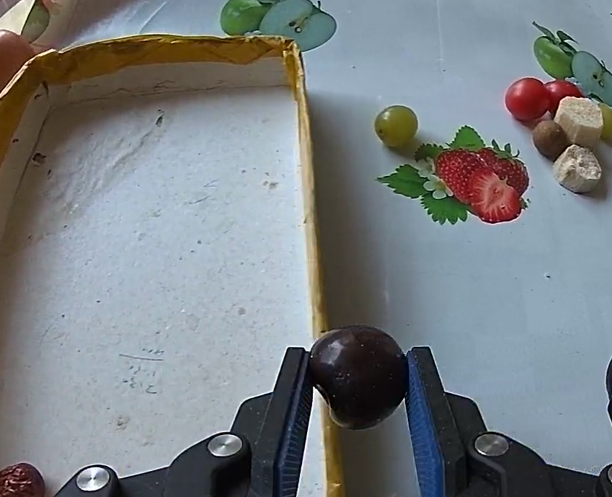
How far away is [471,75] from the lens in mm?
291

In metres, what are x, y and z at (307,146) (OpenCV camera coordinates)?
(0.000, -0.047, 0.201)

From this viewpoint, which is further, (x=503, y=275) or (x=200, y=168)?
(x=200, y=168)

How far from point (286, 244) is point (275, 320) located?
4.0 cm

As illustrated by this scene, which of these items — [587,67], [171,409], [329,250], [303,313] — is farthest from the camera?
[587,67]

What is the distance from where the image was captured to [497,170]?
0.250m

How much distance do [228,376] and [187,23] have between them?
0.270m

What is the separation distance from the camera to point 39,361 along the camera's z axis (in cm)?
18.6

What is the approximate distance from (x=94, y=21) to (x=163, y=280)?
0.262m

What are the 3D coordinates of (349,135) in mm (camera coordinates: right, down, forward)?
(25, -68, 261)

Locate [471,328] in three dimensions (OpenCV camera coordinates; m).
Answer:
(0.078, 0.039, 0.199)

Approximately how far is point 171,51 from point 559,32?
1.052ft

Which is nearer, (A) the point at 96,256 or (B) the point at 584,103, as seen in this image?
(A) the point at 96,256

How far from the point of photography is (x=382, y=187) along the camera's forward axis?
0.795 feet

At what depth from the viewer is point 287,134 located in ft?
0.840

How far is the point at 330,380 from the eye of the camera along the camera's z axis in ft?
0.365

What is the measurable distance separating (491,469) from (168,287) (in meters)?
0.173

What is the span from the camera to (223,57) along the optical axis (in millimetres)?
261

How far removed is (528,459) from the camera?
68 mm

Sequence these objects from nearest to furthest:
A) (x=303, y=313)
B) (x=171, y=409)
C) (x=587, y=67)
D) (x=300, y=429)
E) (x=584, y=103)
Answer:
(x=300, y=429)
(x=171, y=409)
(x=303, y=313)
(x=584, y=103)
(x=587, y=67)

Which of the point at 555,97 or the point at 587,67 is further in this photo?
the point at 587,67

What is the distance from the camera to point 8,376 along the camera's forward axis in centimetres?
18.1

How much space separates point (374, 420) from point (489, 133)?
8.67 inches
